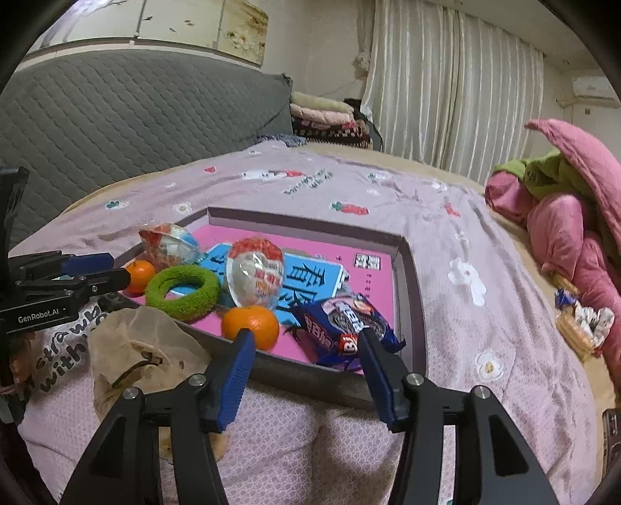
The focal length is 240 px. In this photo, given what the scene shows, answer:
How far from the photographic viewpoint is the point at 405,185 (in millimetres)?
633

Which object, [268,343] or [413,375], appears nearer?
[413,375]

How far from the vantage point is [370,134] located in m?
2.122

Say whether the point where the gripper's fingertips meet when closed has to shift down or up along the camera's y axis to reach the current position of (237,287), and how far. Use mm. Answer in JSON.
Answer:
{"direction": "up", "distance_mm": 26}

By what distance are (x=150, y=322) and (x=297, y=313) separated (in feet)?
0.340

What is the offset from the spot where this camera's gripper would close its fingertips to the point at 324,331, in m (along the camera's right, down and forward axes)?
(0.009, 0.002, 0.020)

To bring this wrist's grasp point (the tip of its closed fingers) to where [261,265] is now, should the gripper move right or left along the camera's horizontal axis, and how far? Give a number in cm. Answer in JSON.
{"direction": "left", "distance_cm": 3.5}

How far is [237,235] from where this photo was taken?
32.9 cm

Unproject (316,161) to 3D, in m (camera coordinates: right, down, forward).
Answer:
(0.028, -0.400, 0.799)

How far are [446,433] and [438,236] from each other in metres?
0.350

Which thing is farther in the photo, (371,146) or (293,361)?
(371,146)

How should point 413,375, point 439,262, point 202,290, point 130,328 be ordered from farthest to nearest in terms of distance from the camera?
1. point 439,262
2. point 202,290
3. point 130,328
4. point 413,375

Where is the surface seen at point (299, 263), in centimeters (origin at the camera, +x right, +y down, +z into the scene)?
(-1.0, -1.0, 27.3)

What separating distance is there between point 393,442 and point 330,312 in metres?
0.099

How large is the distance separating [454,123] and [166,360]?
2918 mm

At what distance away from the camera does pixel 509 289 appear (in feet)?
0.843

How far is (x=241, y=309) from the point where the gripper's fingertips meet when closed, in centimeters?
5.2

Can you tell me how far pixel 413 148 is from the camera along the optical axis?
224.8 cm

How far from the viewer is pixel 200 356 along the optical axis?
5.25 inches

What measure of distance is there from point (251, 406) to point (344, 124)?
197.6 centimetres

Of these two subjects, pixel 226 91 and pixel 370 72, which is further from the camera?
pixel 370 72

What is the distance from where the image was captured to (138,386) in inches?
3.52

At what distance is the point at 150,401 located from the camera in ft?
0.201

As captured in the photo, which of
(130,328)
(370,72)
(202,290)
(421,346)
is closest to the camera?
(130,328)

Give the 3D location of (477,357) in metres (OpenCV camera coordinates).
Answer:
(0.159, 0.080, 0.172)

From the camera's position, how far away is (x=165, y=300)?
0.170 metres

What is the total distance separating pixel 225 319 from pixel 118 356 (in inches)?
2.94
